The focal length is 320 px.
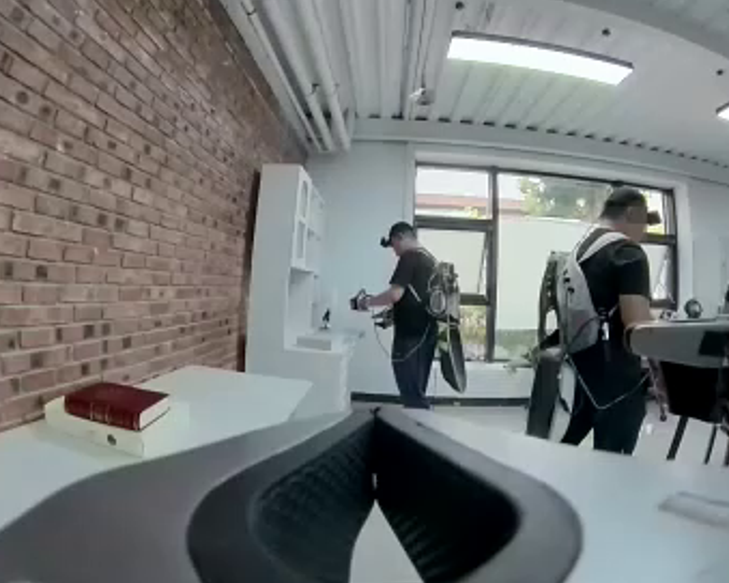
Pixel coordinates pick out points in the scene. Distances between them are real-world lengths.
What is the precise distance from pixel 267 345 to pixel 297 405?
0.880m

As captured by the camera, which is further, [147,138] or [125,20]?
[147,138]

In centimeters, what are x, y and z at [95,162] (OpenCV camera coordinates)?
(-82.9, -37.1, 78.3)

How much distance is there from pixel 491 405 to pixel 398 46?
3.478m

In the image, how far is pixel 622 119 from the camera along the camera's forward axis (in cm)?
250.1

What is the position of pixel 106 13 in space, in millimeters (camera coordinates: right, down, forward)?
(-812, -822, 627)

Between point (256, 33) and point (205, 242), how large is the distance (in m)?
1.201

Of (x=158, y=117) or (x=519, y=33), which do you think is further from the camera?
(x=519, y=33)

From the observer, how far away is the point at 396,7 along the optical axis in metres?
1.615

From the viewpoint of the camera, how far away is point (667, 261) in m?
3.405

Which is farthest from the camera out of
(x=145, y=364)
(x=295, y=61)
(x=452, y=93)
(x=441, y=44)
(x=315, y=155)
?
(x=315, y=155)

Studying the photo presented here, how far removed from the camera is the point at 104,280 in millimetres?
901

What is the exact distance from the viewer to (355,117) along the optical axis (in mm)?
3060

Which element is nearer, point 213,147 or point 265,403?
point 265,403

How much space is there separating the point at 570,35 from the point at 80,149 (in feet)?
9.165

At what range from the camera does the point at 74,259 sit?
30.30 inches

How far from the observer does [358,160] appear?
318.8 centimetres

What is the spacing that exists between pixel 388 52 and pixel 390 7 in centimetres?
46.0

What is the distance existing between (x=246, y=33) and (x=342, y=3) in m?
0.661

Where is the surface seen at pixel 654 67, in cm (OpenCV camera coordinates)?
(232.5, -171.0, 167.2)

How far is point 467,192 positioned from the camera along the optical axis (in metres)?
3.385

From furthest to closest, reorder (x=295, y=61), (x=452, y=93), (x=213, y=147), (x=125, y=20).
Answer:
(x=452, y=93) → (x=295, y=61) → (x=213, y=147) → (x=125, y=20)

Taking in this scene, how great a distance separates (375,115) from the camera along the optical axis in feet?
9.984
